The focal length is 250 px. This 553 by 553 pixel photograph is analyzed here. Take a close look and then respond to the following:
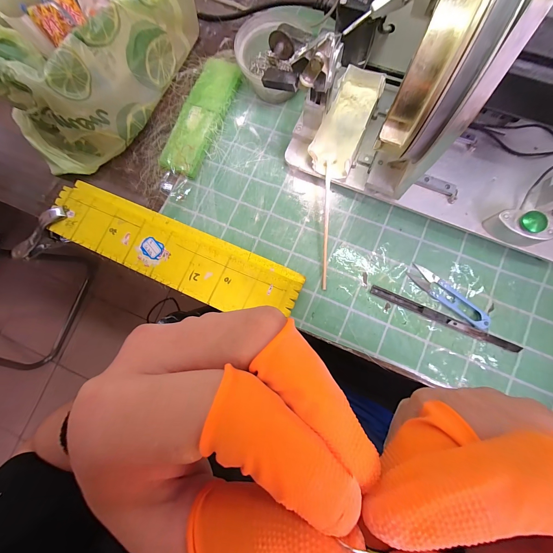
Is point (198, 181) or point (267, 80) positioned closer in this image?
point (267, 80)

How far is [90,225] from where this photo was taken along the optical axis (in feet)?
1.079

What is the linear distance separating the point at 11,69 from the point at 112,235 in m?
0.183

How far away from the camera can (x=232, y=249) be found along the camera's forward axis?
31.6 centimetres

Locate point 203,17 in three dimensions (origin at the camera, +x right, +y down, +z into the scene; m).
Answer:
(-0.115, -0.404, 0.390)

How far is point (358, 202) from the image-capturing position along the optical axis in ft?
1.081

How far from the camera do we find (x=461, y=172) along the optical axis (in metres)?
0.302

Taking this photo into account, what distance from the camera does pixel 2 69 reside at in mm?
256

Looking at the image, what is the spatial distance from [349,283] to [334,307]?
0.035m

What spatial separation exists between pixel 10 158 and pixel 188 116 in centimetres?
29.7

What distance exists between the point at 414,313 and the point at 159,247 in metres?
0.325

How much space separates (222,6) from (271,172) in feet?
0.974

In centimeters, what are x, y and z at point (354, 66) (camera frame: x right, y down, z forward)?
(9.3, -25.1, 29.8)

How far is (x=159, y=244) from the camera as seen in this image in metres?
0.315

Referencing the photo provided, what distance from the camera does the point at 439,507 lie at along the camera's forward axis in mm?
65

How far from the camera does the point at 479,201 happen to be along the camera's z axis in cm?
29.6

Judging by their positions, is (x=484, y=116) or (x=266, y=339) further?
(x=484, y=116)

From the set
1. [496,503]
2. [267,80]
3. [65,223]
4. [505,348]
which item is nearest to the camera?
[496,503]

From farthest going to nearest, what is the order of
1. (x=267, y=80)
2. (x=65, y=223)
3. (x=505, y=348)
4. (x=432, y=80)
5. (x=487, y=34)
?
(x=65, y=223) → (x=505, y=348) → (x=267, y=80) → (x=432, y=80) → (x=487, y=34)

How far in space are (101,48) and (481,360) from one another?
0.575m

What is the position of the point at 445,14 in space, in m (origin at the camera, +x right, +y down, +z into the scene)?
(0.098, -0.152, 0.145)

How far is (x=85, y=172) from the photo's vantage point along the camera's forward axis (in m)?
0.360
